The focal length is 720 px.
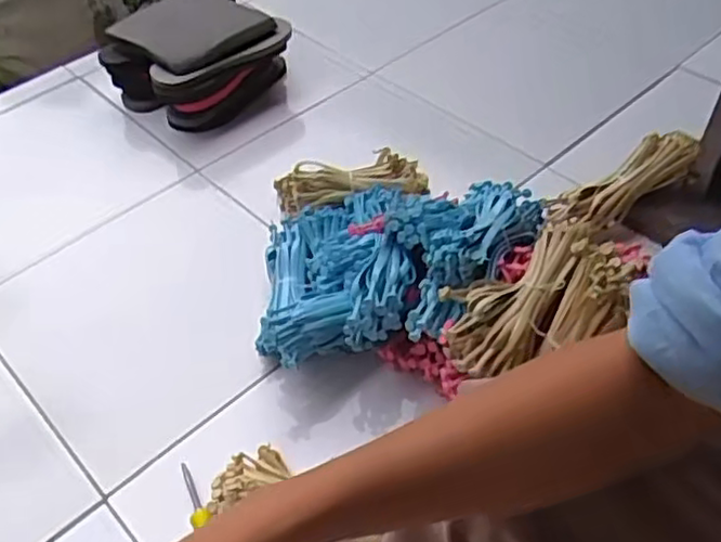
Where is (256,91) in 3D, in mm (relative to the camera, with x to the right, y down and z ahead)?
(-181, -311, 1255)

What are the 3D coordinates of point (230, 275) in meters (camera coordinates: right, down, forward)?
(-0.199, 0.007, 1.106)

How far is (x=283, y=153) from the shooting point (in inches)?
49.99

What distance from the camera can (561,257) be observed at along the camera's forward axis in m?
0.746

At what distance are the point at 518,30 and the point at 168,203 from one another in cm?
87.8

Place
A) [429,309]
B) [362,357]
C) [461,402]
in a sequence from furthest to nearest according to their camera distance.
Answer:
[362,357] → [429,309] → [461,402]

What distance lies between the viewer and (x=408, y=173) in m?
1.041

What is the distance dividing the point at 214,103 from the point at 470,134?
62.0 cm

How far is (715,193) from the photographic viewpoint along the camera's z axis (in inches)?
37.59

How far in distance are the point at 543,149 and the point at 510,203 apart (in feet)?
3.111

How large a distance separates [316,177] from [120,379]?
0.439 metres

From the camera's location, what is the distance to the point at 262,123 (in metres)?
1.198

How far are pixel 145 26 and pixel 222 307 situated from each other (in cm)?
49.6

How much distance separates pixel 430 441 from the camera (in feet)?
1.099

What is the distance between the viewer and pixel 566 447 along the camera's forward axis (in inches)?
13.39

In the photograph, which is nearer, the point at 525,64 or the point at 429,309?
the point at 429,309

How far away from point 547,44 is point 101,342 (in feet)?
3.729

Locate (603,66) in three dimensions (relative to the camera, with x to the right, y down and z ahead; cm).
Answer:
(58.0, -48.7, 172.7)

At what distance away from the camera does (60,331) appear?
1064mm

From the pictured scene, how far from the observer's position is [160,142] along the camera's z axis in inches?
48.66

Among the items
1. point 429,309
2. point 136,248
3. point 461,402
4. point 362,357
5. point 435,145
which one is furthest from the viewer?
point 435,145

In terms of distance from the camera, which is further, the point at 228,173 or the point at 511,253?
the point at 228,173

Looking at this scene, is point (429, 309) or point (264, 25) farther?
point (264, 25)
